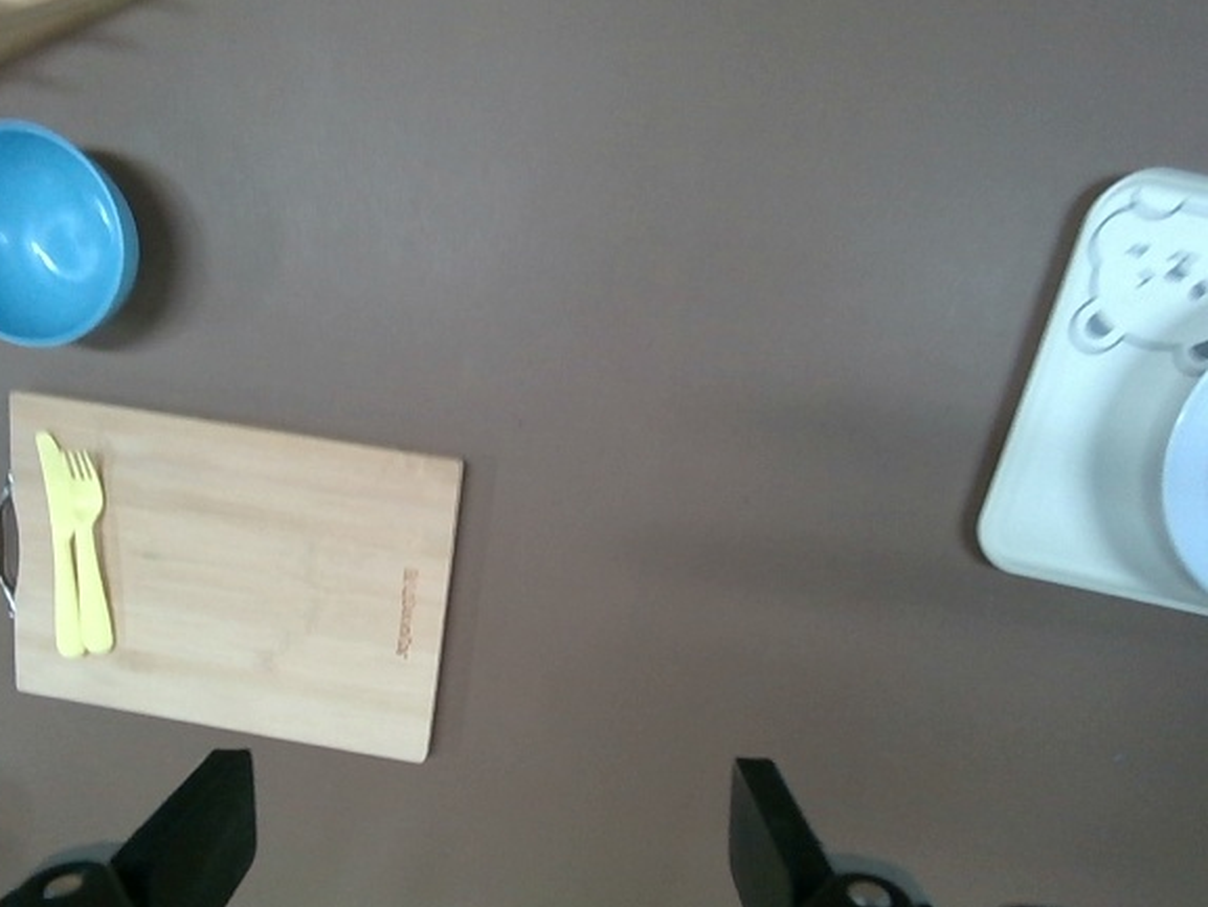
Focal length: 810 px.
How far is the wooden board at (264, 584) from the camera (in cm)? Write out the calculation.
Real span ≈ 32.6 cm
Opposite edges: (20, 546), (444, 612)
Span in pixels = √((444 − 20)² + (612 − 546)²) = 429 px
Depth = focal length × real span ÷ span in pixels = 810 × 32.6 ÷ 429 = 61.6 cm
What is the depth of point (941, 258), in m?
0.52
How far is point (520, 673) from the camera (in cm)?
61.2
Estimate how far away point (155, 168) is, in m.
0.55
